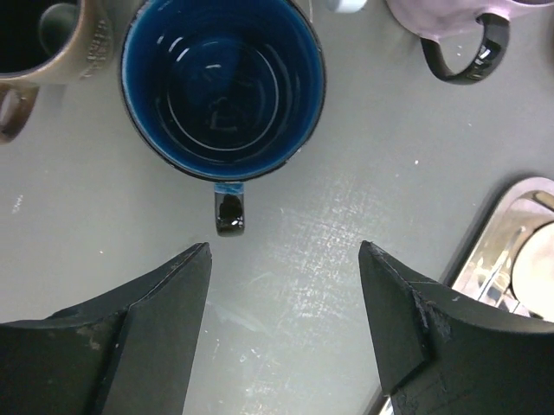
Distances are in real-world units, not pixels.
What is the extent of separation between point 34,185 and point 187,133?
0.344ft

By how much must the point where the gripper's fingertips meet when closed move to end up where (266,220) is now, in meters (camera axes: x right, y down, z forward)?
(-0.012, -0.010, 0.103)

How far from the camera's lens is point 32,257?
229mm

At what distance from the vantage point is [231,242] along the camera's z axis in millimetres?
251

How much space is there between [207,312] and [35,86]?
18.2 centimetres

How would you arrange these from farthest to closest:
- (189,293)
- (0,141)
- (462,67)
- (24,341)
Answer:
(462,67) > (0,141) > (189,293) > (24,341)

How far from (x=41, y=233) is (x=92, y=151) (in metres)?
0.07

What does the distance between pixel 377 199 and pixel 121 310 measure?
0.22 meters

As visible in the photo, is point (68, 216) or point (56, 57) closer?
point (56, 57)

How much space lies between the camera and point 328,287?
27.5 cm

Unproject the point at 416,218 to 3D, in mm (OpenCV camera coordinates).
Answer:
(110, 8, 275)

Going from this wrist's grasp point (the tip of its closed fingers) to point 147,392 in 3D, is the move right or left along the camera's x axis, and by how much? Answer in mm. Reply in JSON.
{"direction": "left", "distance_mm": 35}

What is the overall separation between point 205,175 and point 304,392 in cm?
23.3

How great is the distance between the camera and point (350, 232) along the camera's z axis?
267 mm

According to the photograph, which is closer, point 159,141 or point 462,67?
point 159,141

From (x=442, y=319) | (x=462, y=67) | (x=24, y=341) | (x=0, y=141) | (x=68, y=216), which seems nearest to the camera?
(x=24, y=341)

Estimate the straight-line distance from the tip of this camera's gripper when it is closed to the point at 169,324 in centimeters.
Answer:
6.3

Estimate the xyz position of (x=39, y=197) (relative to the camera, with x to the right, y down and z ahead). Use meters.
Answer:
(-0.160, -0.007, 0.221)

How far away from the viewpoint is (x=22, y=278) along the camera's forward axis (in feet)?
0.76

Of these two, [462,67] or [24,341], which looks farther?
[462,67]

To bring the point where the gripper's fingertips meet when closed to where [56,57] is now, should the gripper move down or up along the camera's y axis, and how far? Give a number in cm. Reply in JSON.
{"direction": "up", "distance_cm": 7.8}

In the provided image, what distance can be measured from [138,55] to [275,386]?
26.9cm

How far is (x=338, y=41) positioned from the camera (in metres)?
0.23

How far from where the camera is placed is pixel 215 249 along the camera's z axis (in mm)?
250

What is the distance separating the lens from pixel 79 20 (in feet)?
0.42

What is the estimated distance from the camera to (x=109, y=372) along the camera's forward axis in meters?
0.07

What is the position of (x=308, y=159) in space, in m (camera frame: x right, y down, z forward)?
(0.020, -0.036, 0.247)
